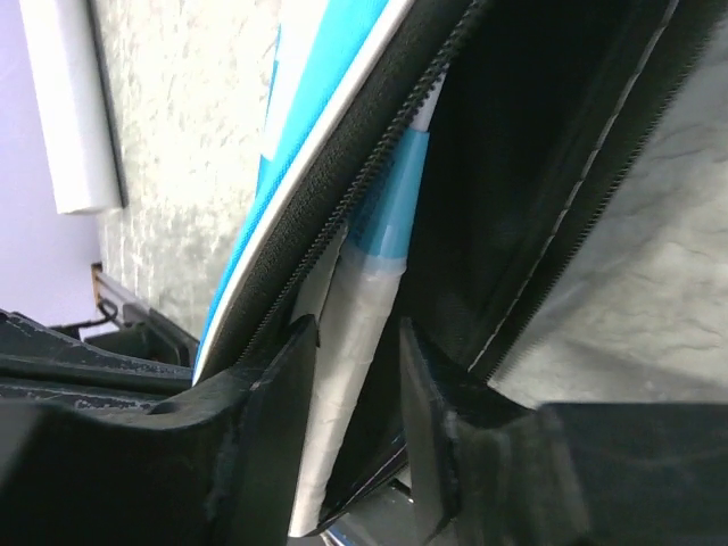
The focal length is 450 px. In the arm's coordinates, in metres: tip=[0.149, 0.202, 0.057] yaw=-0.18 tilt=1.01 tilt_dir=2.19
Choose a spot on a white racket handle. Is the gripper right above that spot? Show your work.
White racket handle: at (365, 298)
Where the gripper would land: (356, 326)
Gap right in the image ≈ 0.013 m
Gap up in the image ≈ 0.014 m
Image right, in the arm's axes = (cos(yaw), sin(yaw)) = (cos(-0.18), sin(-0.18)) = (0.984, -0.179)
Image up, in the arm's axes = (-sin(yaw), cos(yaw)) = (0.179, 0.984)
Move = gap right · image right + gap up · image up = 0.013 · (0.984, -0.179) + 0.014 · (0.179, 0.984) = (0.015, 0.011) m
Target = tip + move = (0.149, 0.202) + (0.015, 0.011) = (0.164, 0.213) m
Distance to move = √(0.015² + 0.011²) = 0.019 m
Lined up (within 0.02 m)? 0.019 < 0.02, so yes
